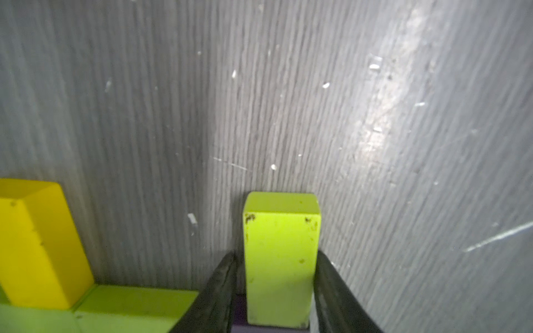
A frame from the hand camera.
In gripper coordinates, how is the purple block at <239, 302> offset from the fingertips?
Options: left: 1.7 cm / up: 2.1 cm / back: 0.5 cm | left: 1.7 cm / down: 2.1 cm / back: 0.5 cm
left: 1.7 cm / down: 2.1 cm / back: 0.5 cm
What is the depth value of the lime green block at <280, 216>?
Options: 4.3 cm | 6.9 cm
6.9 cm
My fingers vs the lime green block at <280, 216>: how far apart, left to right?
right: 0.3 cm
